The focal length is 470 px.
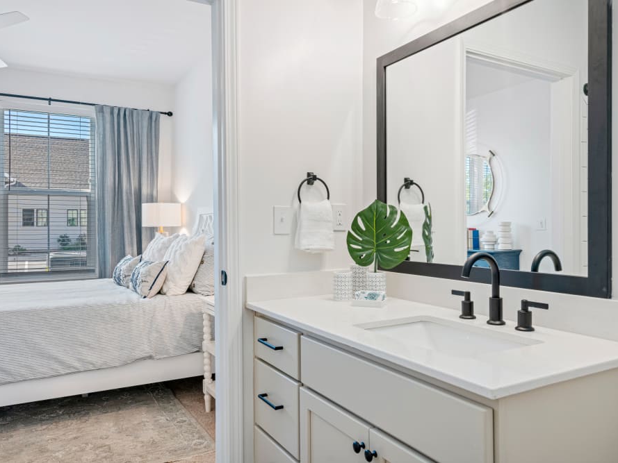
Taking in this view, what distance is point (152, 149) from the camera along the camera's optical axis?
5.02m

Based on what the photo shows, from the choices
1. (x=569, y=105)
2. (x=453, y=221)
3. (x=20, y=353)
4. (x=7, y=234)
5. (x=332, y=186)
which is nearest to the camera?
(x=569, y=105)

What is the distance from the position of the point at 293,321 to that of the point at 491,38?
42.9 inches

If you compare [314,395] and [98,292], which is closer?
[314,395]

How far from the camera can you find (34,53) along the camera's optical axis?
4.11 metres

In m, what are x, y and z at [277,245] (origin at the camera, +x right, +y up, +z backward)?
(-0.13, -0.05, -1.87)

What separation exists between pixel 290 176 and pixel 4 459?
6.35ft

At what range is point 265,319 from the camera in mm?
1674

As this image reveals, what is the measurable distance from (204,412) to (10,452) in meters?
0.99

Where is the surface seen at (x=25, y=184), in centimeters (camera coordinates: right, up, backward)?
(-276, 46, -463)

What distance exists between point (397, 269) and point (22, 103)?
4325mm

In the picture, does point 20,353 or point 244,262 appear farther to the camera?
point 20,353

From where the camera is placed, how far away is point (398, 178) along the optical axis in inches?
74.8

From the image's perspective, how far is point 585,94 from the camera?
3.98 ft

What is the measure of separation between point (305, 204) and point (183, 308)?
1.51 meters

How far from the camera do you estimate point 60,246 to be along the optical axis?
15.7 feet

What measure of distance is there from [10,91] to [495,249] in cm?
476

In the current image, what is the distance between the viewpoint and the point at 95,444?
7.96ft

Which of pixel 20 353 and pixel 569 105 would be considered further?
pixel 20 353

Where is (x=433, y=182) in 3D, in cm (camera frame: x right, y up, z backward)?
(46, 18, -175)

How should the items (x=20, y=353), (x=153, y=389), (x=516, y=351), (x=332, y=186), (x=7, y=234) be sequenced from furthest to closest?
1. (x=7, y=234)
2. (x=153, y=389)
3. (x=20, y=353)
4. (x=332, y=186)
5. (x=516, y=351)

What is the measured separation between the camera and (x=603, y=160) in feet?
3.85

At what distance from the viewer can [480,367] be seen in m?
0.94
